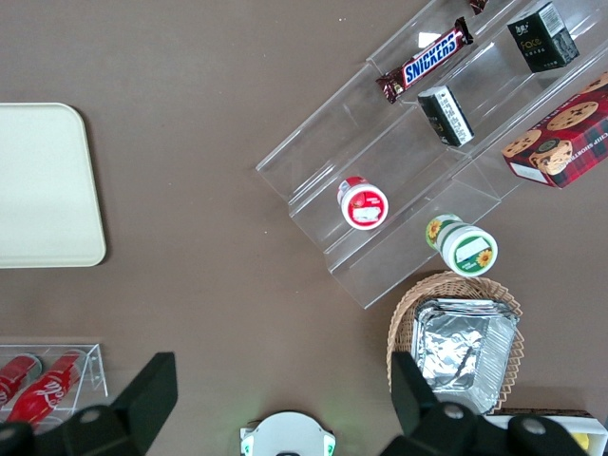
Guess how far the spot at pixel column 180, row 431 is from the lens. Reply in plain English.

743 millimeters from the camera.

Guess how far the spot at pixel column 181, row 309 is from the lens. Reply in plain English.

666 millimeters from the camera.

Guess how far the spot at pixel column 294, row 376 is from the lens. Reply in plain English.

715 millimeters from the camera.

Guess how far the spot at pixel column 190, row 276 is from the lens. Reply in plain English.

647 millimeters from the camera.

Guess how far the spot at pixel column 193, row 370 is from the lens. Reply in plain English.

702 millimeters from the camera.

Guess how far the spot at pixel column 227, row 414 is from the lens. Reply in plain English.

733 millimeters from the camera.

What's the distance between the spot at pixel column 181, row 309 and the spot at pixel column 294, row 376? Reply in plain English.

~246 millimeters

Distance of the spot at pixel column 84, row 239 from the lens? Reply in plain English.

It's 619 millimeters away.

